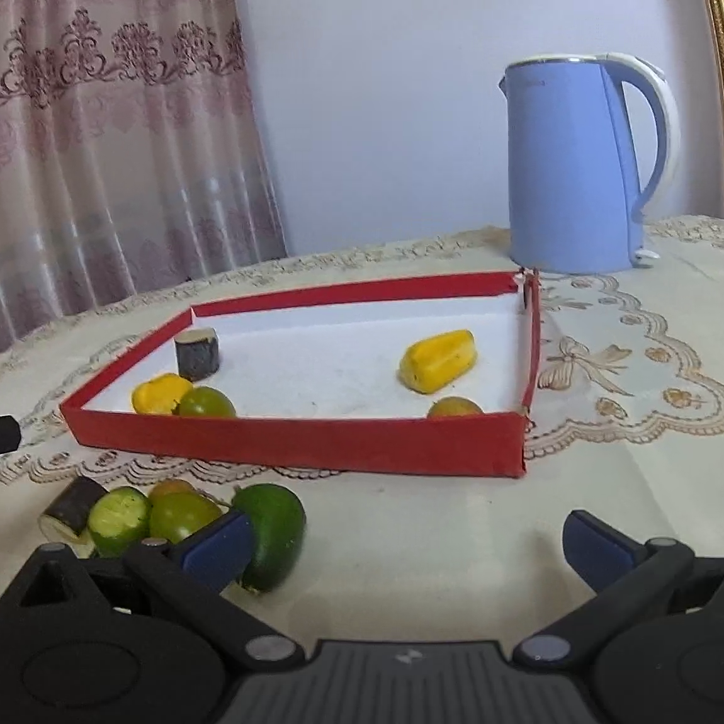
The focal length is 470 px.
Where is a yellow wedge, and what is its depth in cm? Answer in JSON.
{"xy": [439, 359], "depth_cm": 26.8}
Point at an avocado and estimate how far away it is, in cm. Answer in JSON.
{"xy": [272, 536], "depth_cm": 16.1}
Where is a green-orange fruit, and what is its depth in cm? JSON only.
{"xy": [184, 515], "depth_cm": 16.8}
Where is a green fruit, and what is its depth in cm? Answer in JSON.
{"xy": [207, 403], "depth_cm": 24.4}
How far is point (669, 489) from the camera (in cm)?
17.8
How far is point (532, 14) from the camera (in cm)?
75.0
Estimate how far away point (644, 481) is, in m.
0.185
